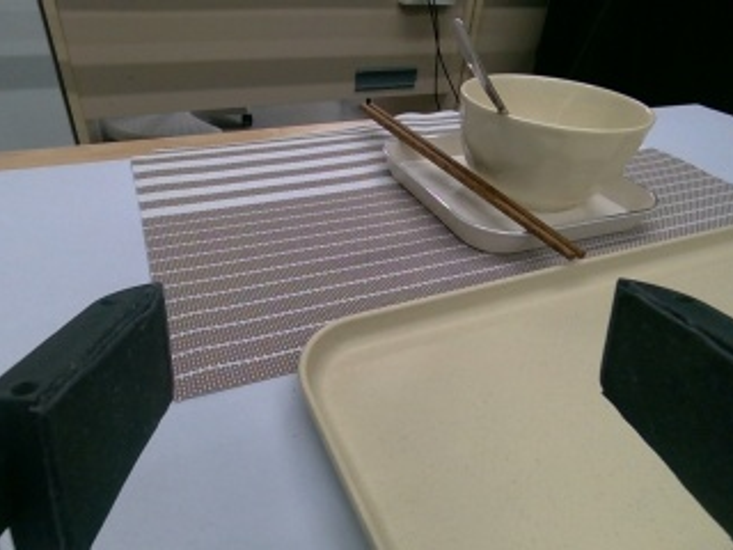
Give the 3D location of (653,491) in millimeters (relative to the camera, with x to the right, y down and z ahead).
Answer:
(99, 75, 176)

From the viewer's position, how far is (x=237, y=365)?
0.21 meters

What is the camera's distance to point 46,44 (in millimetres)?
1099

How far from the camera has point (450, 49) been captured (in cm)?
156.4

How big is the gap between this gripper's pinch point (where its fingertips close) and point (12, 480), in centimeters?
7.5

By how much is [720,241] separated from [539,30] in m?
1.60

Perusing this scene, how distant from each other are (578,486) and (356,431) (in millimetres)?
79

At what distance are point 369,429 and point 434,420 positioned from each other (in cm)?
2.5

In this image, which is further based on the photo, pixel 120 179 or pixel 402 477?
pixel 120 179

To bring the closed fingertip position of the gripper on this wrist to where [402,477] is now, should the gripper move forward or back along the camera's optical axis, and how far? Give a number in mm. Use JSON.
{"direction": "forward", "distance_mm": 56}

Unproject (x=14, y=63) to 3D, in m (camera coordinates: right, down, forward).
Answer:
(-0.813, -0.490, 1.091)

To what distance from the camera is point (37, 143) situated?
47.41 inches

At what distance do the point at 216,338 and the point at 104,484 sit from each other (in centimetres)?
15.4

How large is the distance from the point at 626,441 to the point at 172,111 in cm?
141.0

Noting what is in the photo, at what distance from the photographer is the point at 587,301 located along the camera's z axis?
263mm

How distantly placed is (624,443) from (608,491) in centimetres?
2.5

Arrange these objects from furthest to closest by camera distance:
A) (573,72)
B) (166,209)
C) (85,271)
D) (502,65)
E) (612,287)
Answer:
(502,65), (573,72), (166,209), (612,287), (85,271)

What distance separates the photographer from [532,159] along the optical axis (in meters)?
0.30

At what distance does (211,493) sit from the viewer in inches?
6.30

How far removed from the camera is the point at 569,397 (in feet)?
0.68

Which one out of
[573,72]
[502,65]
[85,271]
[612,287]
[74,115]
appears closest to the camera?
[85,271]

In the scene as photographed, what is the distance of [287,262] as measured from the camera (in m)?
0.28

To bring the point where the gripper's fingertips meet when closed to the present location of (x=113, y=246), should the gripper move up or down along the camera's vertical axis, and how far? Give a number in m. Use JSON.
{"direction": "up", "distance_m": 0.024}

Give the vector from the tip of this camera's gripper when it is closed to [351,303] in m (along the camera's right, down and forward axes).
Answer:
(-0.010, 0.007, 0.135)

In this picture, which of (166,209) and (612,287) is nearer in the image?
(612,287)

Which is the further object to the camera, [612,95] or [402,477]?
[612,95]

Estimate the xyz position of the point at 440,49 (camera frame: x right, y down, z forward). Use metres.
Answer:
(0.229, -0.702, 1.558)
